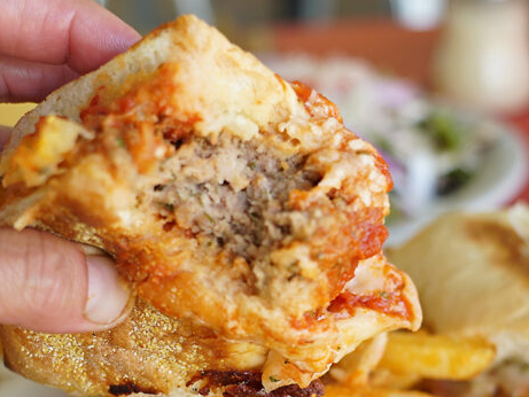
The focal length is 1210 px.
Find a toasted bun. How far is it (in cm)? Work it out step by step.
Pixel: (203, 219)
Edges: (24, 119), (413, 326)
Apparent size = sqrt((413 - 24)**2 + (326 - 119)**2) = 441 px
Real size ~ 9.2 cm
Depth = focal length * real size / apparent size = 1210 * 9.2 / 441 = 25.2 cm
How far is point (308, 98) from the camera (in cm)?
26.5
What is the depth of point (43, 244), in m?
0.250
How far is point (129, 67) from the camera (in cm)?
25.0
